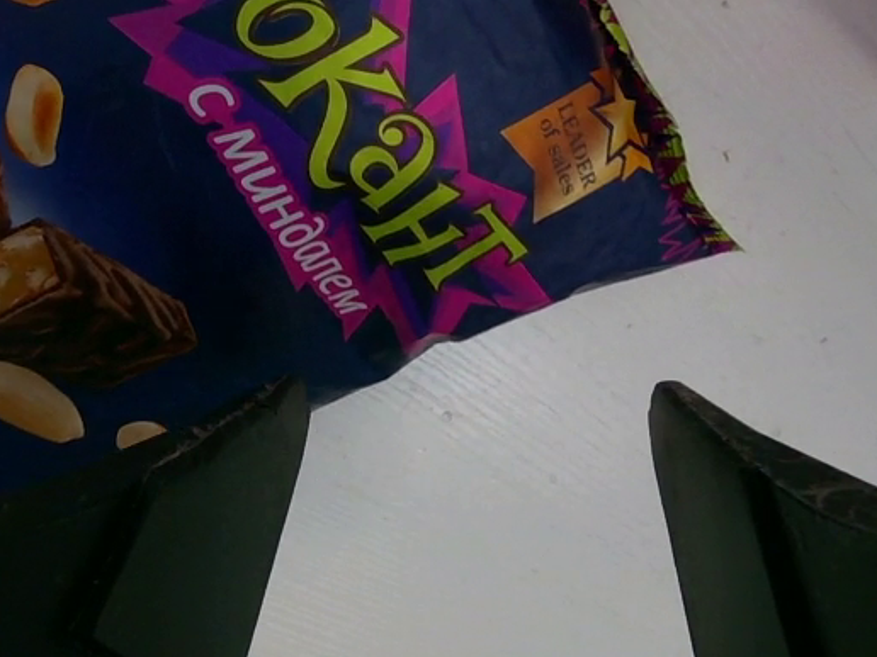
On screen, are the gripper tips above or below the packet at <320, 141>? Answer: below
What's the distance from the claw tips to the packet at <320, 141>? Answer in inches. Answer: 2.5 in
